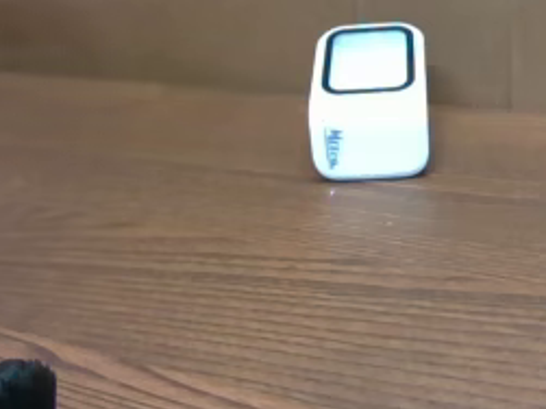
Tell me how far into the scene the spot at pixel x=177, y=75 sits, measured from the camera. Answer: around 81.6 cm
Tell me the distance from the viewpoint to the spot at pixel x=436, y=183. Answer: around 52.0 cm
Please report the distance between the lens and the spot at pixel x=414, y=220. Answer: around 48.0 cm
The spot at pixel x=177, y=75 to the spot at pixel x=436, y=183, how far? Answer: around 39.5 cm
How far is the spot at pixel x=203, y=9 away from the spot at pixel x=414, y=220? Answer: around 38.7 cm
